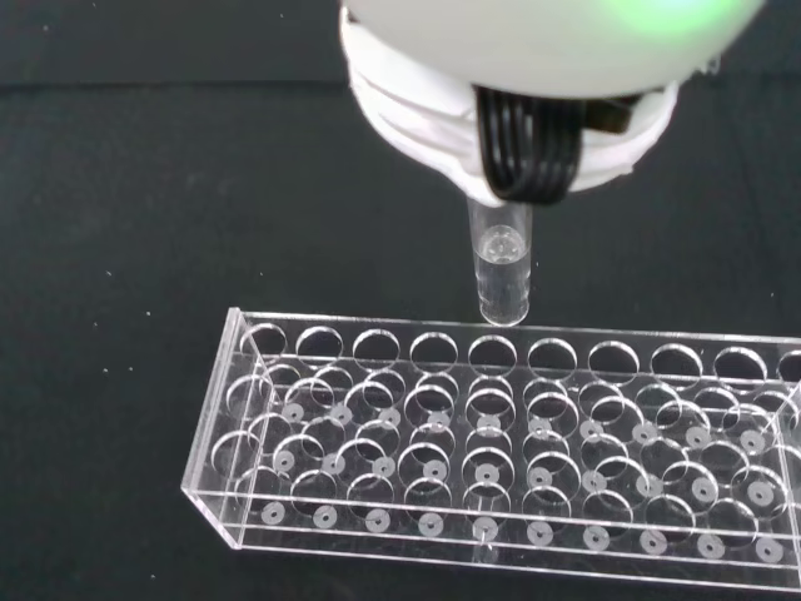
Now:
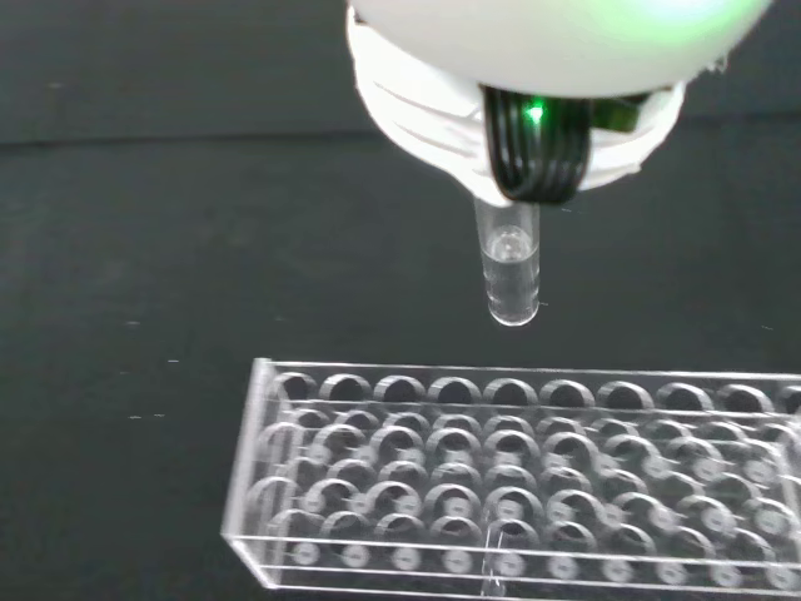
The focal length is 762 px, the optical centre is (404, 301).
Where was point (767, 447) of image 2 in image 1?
[764, 416]
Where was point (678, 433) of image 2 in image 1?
[670, 399]
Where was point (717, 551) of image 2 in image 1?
[699, 519]
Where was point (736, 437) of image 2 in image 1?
[731, 404]
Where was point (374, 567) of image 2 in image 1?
[343, 528]
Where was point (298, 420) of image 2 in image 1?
[269, 374]
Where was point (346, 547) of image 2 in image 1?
[314, 507]
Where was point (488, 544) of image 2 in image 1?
[461, 506]
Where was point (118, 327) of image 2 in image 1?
[90, 274]
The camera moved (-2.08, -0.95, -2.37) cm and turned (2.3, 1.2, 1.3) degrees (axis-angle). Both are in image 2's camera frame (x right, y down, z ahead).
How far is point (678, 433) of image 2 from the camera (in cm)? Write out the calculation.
Match in image 1: (670, 399)
Lens distortion: small
Corrected for the turn = (670, 399) rotated by (-2.3, -1.2, -1.3) degrees = (656, 424)
Shift in x = 656 - 678 = -22 px
Pixels from centre = 656 - 404 = 252 px
Depth = (focal length * move right - pixels from centre * move ahead) / shift = (762 * (-2.08) - 252 * (-2.37)) / (-22) = (-1584.96 - (-597.24)) / (-22) = -987.72 / (-22) = 44.9 cm
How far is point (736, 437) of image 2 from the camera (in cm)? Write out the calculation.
Match in image 1: (731, 404)
Lens distortion: small
Corrected for the turn = (731, 404) rotated by (-2.3, -1.2, -1.3) degrees = (717, 427)
Shift in x = 717 - 736 = -19 px
Pixels from centre = 717 - 404 = 313 px
Depth = (focal length * move right - pixels from centre * move ahead) / shift = (762 * (-2.08) - 313 * (-2.37)) / (-19) = (-1584.96 - (-741.81)) / (-19) = -843.15 / (-19) = 44.4 cm
